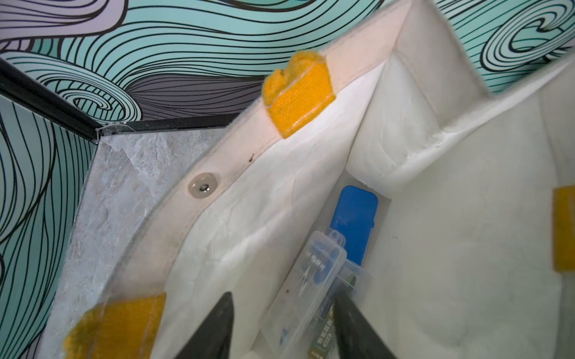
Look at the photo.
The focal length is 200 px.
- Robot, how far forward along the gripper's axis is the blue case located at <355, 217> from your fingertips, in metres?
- Around 0.158 m.
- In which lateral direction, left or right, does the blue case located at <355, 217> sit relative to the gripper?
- Right.
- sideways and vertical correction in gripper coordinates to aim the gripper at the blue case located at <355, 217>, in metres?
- 0.095 m to the right, 0.072 m down.
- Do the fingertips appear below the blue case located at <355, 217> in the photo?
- Yes.
